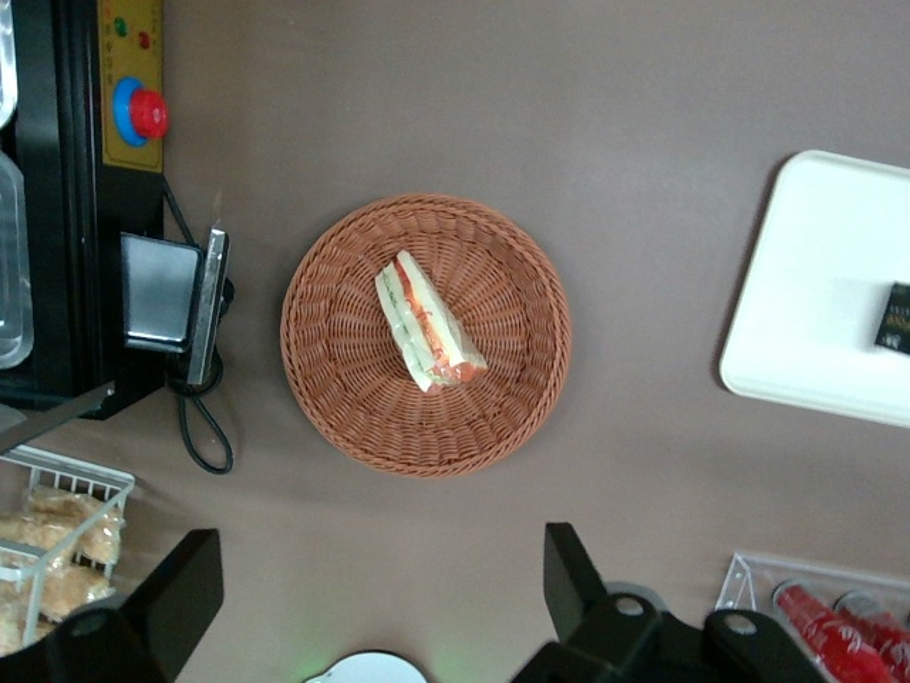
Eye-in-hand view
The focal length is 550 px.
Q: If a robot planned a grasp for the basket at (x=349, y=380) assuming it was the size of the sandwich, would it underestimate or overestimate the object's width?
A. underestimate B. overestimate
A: A. underestimate
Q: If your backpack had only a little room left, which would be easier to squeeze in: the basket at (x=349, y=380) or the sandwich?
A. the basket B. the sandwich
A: B. the sandwich
